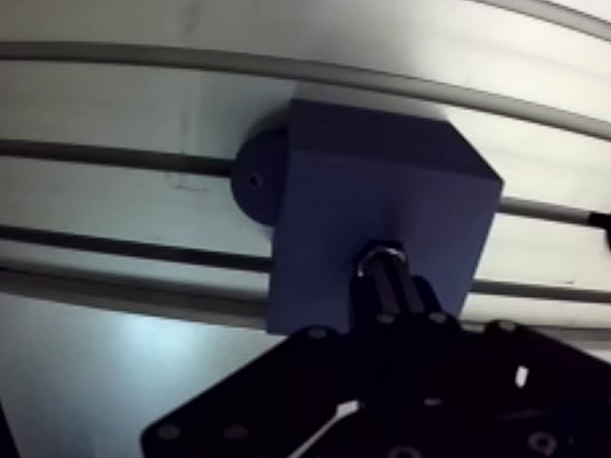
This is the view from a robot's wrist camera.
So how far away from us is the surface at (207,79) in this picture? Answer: roughly 22.0 cm
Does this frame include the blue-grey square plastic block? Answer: yes
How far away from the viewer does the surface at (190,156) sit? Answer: roughly 24.2 cm
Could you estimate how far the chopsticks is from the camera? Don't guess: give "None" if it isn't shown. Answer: None
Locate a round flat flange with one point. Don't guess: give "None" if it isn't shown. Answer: (257,183)
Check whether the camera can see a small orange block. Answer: no
